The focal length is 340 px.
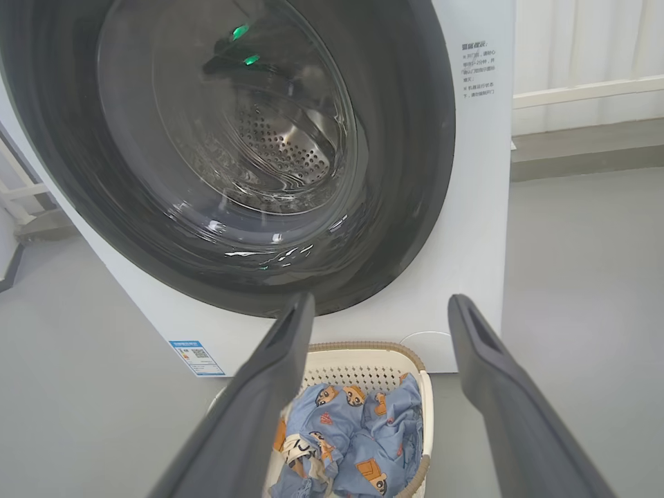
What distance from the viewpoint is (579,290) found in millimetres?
645

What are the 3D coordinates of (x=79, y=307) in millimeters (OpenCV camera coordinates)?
(-782, 183, 1115)

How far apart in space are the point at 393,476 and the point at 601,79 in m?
1.31

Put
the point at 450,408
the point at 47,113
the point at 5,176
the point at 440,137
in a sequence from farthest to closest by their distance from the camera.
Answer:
1. the point at 5,176
2. the point at 450,408
3. the point at 47,113
4. the point at 440,137

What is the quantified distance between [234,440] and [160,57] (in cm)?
44.0

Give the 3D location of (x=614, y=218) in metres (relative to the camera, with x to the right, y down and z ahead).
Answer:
(0.731, -0.084, 0.806)

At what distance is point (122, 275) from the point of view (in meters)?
0.56

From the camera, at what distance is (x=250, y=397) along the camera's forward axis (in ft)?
0.23

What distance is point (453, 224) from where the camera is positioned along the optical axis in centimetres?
39.3

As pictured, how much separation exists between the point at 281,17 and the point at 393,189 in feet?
0.61

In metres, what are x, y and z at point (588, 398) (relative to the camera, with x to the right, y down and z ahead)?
(0.397, 0.231, 0.465)

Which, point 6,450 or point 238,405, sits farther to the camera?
point 6,450

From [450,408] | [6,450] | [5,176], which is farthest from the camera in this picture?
[5,176]

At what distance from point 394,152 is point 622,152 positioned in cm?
107.3

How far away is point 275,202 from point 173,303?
0.825 ft

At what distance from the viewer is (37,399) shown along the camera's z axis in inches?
31.79

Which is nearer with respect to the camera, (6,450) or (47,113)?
(47,113)

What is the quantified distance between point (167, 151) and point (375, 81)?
0.963 feet

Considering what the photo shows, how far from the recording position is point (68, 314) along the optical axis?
3.602 ft

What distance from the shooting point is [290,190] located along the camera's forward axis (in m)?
0.47

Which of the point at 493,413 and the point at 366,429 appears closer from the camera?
the point at 493,413

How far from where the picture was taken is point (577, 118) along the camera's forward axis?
118.0 cm

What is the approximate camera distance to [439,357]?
20.87 inches
